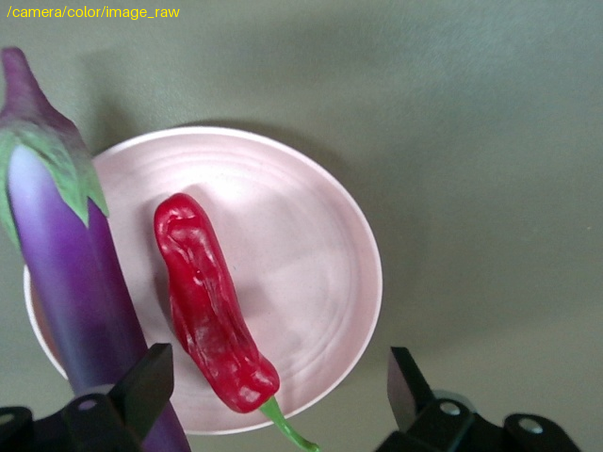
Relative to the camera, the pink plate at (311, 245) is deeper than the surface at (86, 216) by 7cm.
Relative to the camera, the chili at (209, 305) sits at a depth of 20cm.
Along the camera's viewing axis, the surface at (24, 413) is 10cm out.
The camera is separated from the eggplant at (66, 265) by 16cm.
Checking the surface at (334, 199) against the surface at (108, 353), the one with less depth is the surface at (108, 353).
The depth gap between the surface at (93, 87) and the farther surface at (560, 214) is 6cm.
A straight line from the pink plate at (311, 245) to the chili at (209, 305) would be 7cm long.
